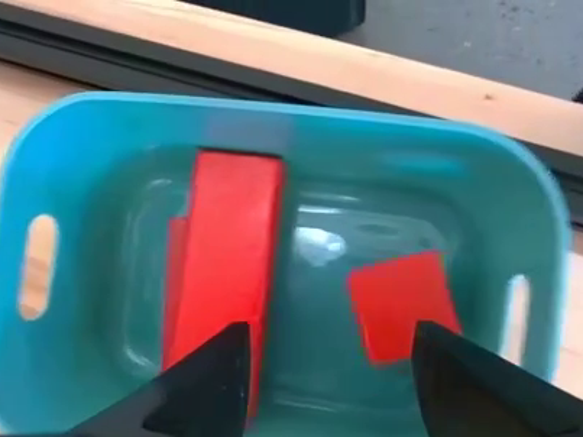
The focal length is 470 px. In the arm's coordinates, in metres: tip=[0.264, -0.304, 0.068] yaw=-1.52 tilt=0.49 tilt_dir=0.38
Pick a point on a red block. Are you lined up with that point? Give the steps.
Red block: pixel (399, 288)
Where the gripper would land: (344, 333)
Offset right in the picture ≈ 0.020 m
Offset up in the picture ≈ 0.015 m
Picture right, in the arm's axes = (cos(yaw), sin(yaw)) = (cos(-1.52), sin(-1.52)) = (0.051, -0.999)
Picture up, in the arm's axes = (-sin(yaw), cos(yaw)) = (0.999, 0.051)
Move = offset right × picture right + offset up × picture up = 0.020 × (0.051, -0.999) + 0.015 × (0.999, 0.051) = (0.016, -0.019) m
New position = tip + move = (0.264, -0.304) + (0.016, -0.019) = (0.280, -0.323) m
Distance to move = √(0.016² + (-0.019)²) = 0.025 m
Lined up (within 0.02 m)? 0.025 ≥ 0.02, so no
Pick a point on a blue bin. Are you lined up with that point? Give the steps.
Blue bin: pixel (408, 185)
Where the gripper would land: (344, 333)
Offset right in the picture ≈ 0.024 m
Offset up in the picture ≈ 0.051 m
Picture right, in the arm's axes = (cos(yaw), sin(yaw)) = (cos(-1.52), sin(-1.52)) = (0.051, -0.999)
Picture up, in the arm's axes = (-sin(yaw), cos(yaw)) = (0.999, 0.051)
Move = offset right × picture right + offset up × picture up = 0.024 × (0.051, -0.999) + 0.051 × (0.999, 0.051) = (0.052, -0.021) m
New position = tip + move = (0.264, -0.304) + (0.052, -0.021) = (0.316, -0.325) m
Distance to move = √(0.052² + (-0.021)²) = 0.056 m
Lined up (within 0.02 m)? 0.056 ≥ 0.02, so no
